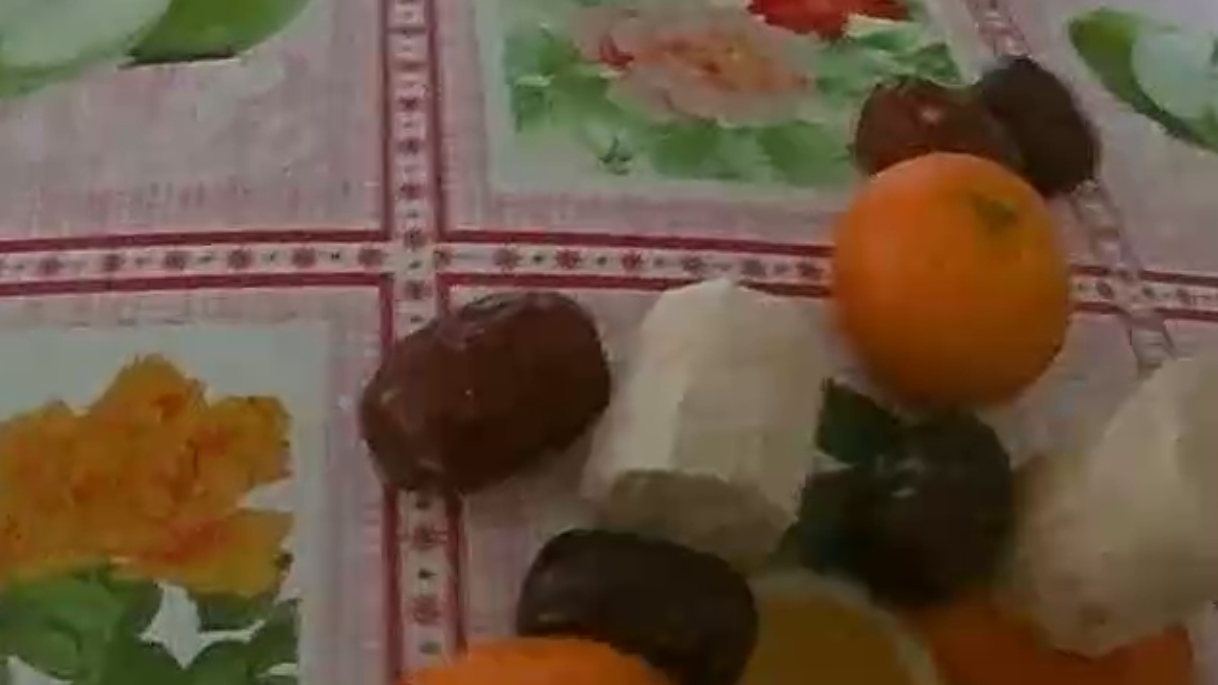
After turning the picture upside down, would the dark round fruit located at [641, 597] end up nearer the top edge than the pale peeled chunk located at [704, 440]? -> Yes
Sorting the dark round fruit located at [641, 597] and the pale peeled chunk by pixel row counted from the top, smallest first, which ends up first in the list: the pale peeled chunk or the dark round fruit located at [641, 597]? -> The pale peeled chunk
